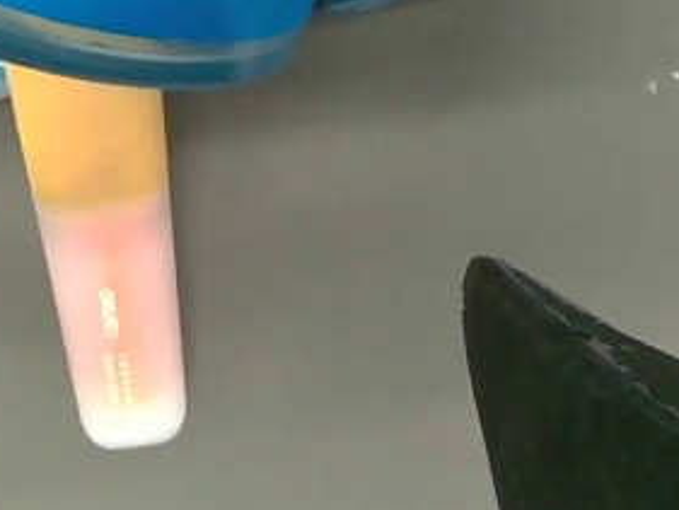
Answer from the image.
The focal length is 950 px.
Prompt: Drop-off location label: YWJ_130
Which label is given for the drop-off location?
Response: YWJ_130

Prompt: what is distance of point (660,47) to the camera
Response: Around 19.4 cm

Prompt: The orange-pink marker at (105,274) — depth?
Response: Around 17.0 cm

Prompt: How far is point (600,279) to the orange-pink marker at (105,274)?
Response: Around 11.9 cm

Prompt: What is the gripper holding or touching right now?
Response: The visible gripper finger doesn't appear to be holding or touching anything.

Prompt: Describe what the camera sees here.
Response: A plain grey surface fills most of the view, with a rounded blue object at the top left. An item that is yellow-orange at one end and translucent pink at the other sticks out from under it. A dark, pointed gripper finger comes in from the lower right.

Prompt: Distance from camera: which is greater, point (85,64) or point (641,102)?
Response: Point (641,102)

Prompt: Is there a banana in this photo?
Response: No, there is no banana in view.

